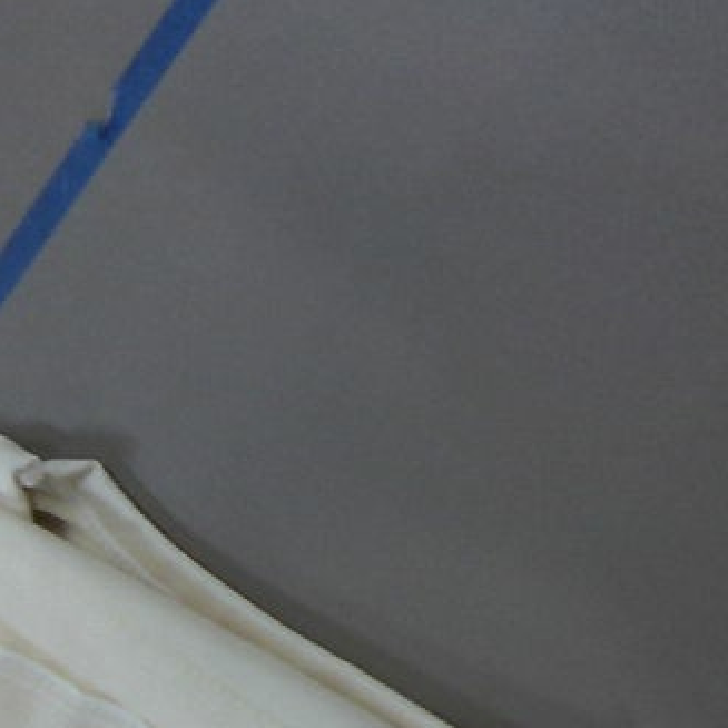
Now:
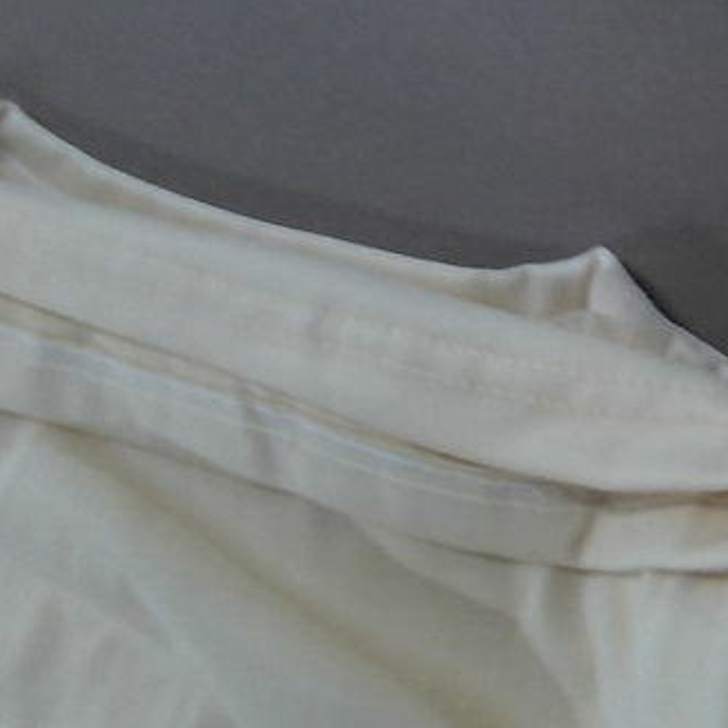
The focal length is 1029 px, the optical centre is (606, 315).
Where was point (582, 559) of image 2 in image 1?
out of view
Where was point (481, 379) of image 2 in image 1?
out of view
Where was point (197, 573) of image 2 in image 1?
out of view
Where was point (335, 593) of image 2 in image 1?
out of view
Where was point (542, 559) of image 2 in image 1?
out of view
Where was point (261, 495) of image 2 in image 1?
out of view
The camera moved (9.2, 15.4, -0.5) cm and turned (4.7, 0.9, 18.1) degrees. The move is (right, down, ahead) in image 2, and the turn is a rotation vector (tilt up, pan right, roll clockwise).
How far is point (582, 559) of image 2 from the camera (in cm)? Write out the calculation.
In image 1: out of view, so can't triangulate
Depth ≈ 21.2 cm
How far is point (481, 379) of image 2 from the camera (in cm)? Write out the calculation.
In image 1: out of view, so can't triangulate
Depth ≈ 21.4 cm
